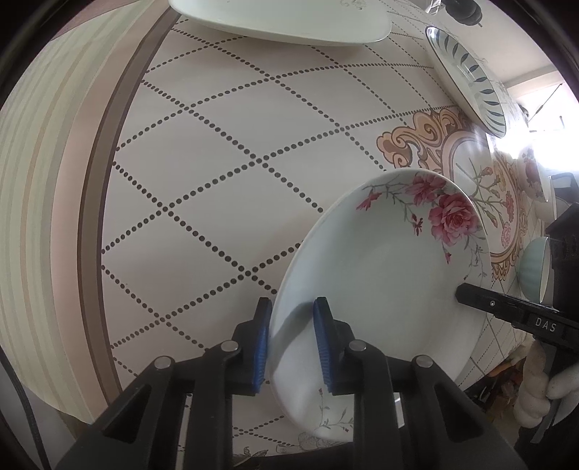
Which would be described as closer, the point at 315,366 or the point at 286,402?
the point at 286,402

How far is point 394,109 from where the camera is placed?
0.153 meters

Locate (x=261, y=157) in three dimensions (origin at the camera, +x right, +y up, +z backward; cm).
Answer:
(-1.7, 4.7, -12.7)

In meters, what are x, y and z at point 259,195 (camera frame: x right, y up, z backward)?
(-0.017, 0.023, -0.126)

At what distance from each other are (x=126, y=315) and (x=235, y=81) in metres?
0.170

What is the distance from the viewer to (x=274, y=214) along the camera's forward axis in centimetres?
12.8

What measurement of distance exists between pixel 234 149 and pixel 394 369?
13.7 cm

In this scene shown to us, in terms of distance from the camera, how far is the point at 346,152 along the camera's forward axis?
0.459ft

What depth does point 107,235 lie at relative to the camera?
0.340ft

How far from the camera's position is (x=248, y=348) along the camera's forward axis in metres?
0.079

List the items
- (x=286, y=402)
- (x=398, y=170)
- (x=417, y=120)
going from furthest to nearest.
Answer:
1. (x=417, y=120)
2. (x=398, y=170)
3. (x=286, y=402)

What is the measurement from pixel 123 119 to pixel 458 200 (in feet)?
0.825

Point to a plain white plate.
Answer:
(282, 21)

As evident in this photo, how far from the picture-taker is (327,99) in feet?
0.456

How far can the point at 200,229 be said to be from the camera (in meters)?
0.118

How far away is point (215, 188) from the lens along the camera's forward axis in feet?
0.396

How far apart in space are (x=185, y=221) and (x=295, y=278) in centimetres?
6.9

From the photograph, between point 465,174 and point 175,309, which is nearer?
point 175,309
